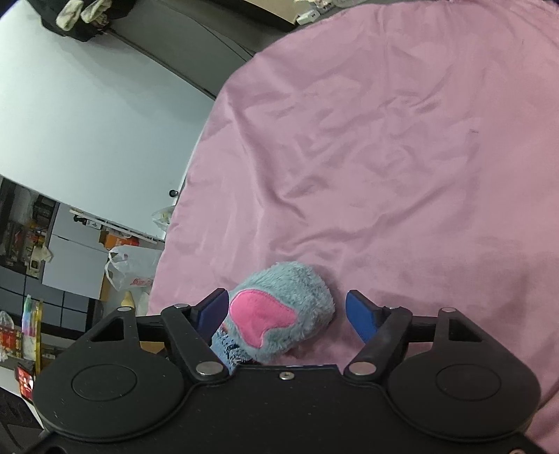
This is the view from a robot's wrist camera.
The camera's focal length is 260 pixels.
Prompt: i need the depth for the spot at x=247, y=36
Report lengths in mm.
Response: about 483 millimeters

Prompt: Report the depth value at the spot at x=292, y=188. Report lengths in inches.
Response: about 10.8 inches

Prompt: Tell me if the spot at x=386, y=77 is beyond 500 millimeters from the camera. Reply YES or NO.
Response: NO

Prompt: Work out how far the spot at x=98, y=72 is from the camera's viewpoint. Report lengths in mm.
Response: about 860 millimeters

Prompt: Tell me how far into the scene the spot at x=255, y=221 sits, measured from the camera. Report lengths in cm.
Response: about 29.8 centimeters

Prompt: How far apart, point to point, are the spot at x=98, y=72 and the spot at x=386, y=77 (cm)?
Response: about 137.1 centimeters

